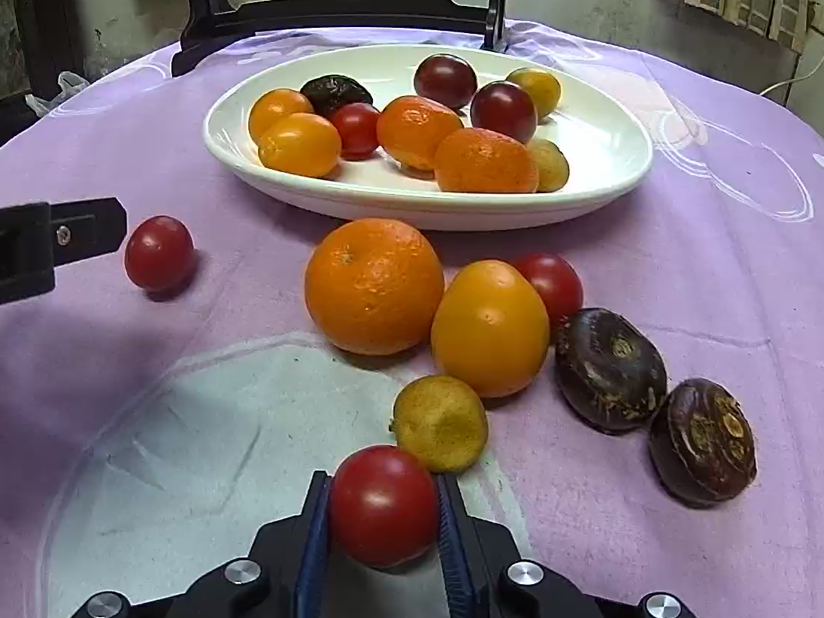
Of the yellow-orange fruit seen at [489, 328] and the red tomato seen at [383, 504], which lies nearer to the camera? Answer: The red tomato.
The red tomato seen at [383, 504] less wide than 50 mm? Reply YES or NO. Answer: YES.
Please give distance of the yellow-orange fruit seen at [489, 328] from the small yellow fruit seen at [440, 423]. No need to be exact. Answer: About 30 mm.
